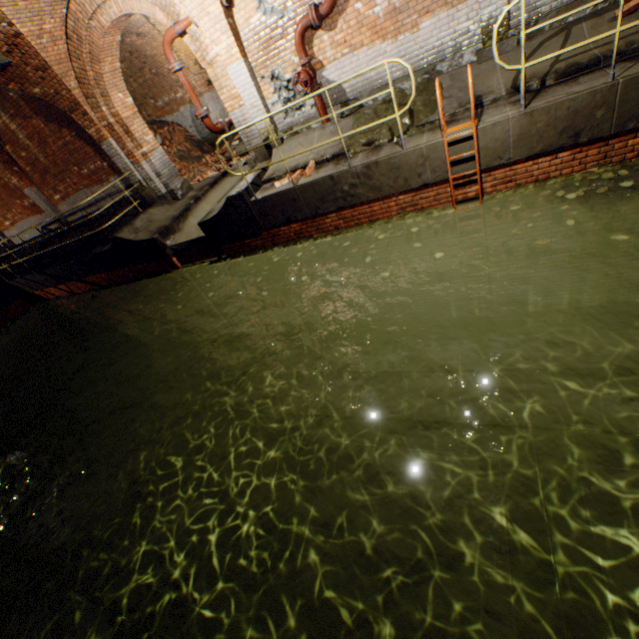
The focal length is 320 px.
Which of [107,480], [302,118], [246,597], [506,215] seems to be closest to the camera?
[506,215]

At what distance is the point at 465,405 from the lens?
283 inches

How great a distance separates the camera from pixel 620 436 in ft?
19.0

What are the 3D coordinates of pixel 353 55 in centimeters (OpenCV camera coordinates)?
(71, -544, 658)

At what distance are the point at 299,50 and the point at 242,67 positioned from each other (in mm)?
1378

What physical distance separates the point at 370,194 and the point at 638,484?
22.4 ft

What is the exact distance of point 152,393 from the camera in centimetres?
1229

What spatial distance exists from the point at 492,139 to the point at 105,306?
1327 centimetres

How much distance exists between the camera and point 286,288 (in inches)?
348

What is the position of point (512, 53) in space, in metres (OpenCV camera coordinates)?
(3.45, -4.76, 5.71)

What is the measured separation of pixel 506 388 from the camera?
702 cm

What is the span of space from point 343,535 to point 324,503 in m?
0.75

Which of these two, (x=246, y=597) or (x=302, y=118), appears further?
(x=302, y=118)

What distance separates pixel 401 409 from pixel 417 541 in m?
2.63

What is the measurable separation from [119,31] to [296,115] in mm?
4929

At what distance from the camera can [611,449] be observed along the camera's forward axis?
5.71 meters

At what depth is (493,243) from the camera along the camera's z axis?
6.34 metres

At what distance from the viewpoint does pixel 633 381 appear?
612cm

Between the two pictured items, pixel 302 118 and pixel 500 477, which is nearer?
pixel 500 477

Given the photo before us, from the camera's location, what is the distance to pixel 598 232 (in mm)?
5684

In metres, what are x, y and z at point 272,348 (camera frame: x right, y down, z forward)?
(-1.56, 0.97, 10.52)

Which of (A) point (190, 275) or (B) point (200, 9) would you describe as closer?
(B) point (200, 9)

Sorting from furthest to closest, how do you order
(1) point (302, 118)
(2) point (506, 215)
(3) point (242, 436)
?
(3) point (242, 436) > (1) point (302, 118) > (2) point (506, 215)
